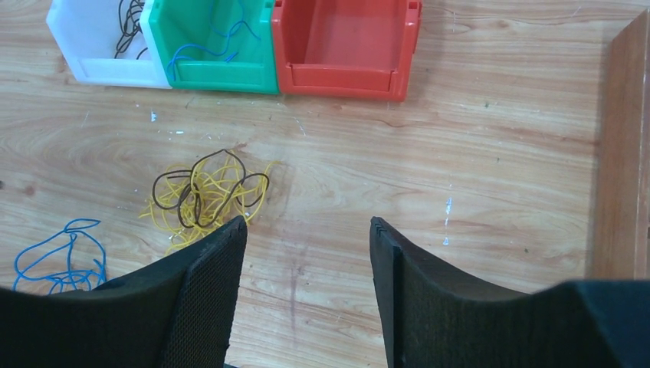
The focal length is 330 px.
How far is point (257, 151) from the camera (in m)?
0.341
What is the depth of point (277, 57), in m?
0.297
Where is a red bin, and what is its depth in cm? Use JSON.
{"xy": [344, 40], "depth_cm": 35.0}
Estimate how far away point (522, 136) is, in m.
0.297
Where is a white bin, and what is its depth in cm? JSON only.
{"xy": [82, 19], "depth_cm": 35.7}
